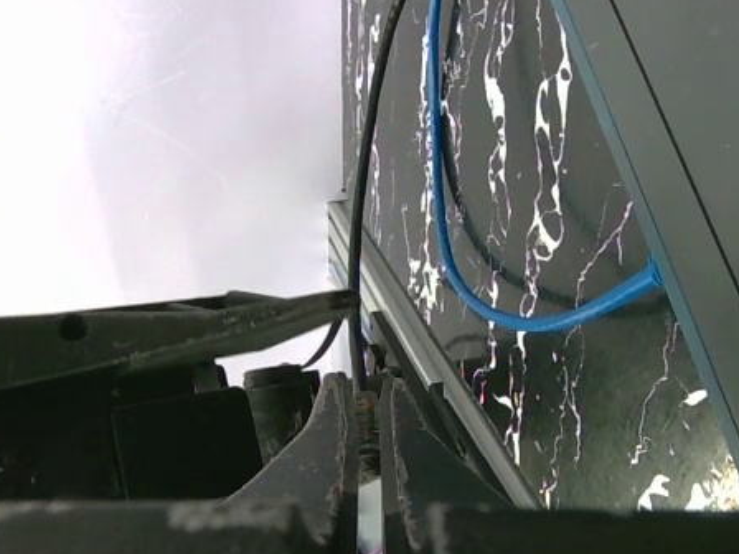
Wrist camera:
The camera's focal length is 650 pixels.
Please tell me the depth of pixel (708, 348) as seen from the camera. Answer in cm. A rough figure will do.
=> It's 14 cm away.
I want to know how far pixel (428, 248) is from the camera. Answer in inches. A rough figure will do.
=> Close to 17 in.
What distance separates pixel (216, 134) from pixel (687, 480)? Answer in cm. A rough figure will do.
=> 57 cm
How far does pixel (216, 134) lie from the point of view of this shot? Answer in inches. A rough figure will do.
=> Close to 27 in.
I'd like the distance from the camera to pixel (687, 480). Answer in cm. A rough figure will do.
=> Approximately 21 cm.
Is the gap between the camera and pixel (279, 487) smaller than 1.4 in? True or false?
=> false
